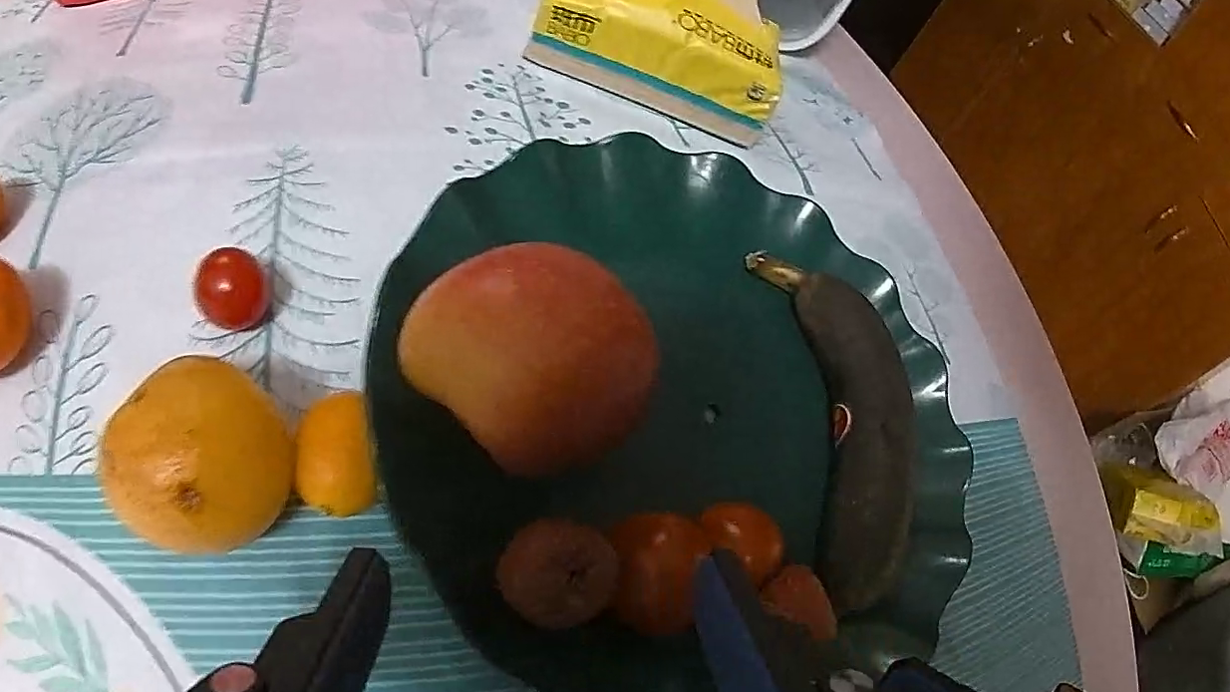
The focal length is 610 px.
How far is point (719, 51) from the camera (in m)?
0.26
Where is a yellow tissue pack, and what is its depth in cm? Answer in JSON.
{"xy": [651, 12], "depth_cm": 26.0}
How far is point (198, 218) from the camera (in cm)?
20.9
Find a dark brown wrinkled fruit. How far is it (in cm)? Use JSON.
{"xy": [557, 565], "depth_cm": 15.0}
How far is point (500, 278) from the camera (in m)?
0.15
